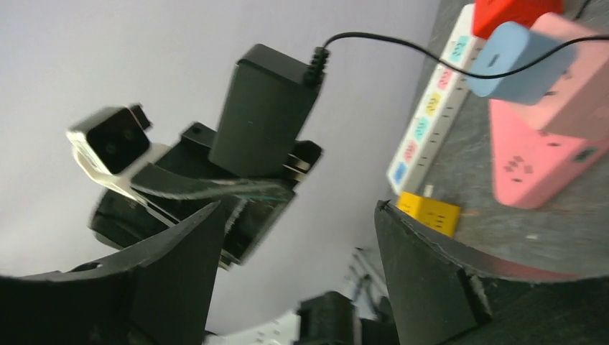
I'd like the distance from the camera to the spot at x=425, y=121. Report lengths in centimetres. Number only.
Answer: 48.9
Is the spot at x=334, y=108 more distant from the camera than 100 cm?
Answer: nope
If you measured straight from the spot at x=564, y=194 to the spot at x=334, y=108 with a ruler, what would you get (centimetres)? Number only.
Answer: 49.7
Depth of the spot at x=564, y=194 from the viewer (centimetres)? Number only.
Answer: 26.2
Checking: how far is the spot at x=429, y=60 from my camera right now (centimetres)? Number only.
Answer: 60.7
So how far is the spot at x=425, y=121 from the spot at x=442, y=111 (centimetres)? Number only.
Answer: 3.9
